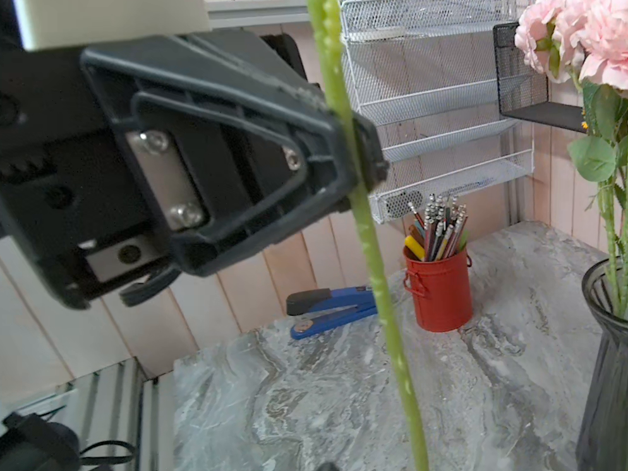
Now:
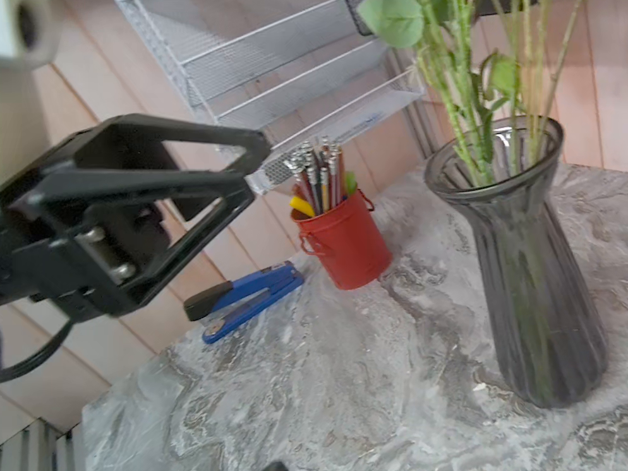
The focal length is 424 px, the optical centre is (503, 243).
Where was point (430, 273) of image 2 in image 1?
[509, 341]
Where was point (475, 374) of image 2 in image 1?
[546, 459]
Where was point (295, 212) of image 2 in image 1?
[407, 250]
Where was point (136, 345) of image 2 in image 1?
[228, 316]
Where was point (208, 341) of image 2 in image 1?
[294, 336]
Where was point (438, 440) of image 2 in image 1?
out of view
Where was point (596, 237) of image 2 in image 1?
out of view
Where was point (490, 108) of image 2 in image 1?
out of view
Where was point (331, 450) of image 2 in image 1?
out of view
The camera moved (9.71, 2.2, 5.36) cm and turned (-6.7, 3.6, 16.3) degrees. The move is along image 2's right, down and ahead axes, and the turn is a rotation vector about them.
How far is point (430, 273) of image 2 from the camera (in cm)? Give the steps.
Match in image 1: (509, 341)
Lens distortion: small, but non-square pixels can throw off triangulation
Depth by eye ≈ 58.4 cm
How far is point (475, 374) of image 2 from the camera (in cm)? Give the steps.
Match in image 1: (546, 459)
Lens distortion: small, but non-square pixels can throw off triangulation
Depth by eye ≈ 43.0 cm
